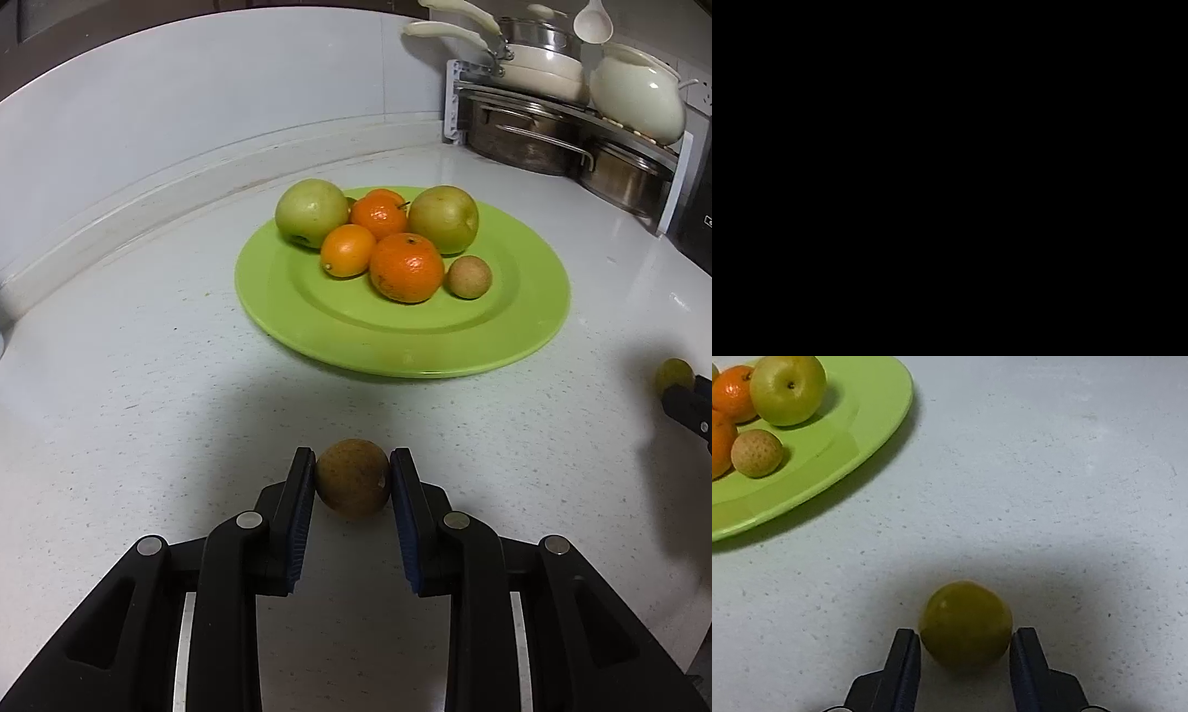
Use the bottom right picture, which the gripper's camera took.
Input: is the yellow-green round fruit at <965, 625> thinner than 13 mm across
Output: no
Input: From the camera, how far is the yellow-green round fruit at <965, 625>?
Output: 116 mm
